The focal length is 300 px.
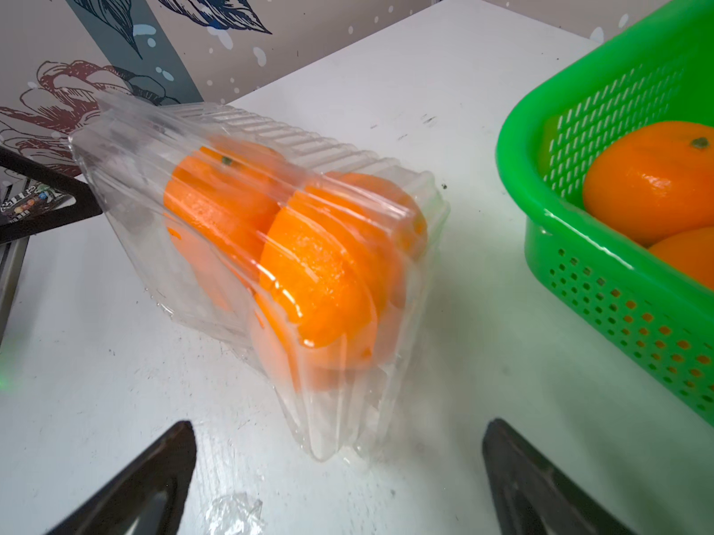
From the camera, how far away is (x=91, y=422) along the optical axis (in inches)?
8.62

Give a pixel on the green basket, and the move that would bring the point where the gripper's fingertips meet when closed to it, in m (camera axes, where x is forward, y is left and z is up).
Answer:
[516,186], offset (0.055, -0.082, 0.086)

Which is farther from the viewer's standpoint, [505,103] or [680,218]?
[505,103]

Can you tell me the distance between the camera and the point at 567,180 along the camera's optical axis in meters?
0.221

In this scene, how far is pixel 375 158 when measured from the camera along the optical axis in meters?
0.318

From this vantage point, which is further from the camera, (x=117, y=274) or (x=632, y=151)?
(x=117, y=274)

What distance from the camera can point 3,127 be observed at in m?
0.384

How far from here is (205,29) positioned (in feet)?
1.382

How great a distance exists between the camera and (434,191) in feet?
0.919

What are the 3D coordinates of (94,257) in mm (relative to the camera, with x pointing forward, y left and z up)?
(315, 292, 10)

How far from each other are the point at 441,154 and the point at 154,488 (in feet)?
1.024

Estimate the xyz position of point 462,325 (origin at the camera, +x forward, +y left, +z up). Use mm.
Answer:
(215, -73, -38)

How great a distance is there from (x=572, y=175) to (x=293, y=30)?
0.467 meters

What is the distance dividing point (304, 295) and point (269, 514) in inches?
6.25

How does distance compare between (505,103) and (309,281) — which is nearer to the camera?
(309,281)

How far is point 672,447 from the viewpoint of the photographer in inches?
6.56

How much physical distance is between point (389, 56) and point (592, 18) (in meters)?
0.248

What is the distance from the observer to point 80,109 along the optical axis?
0.409 metres
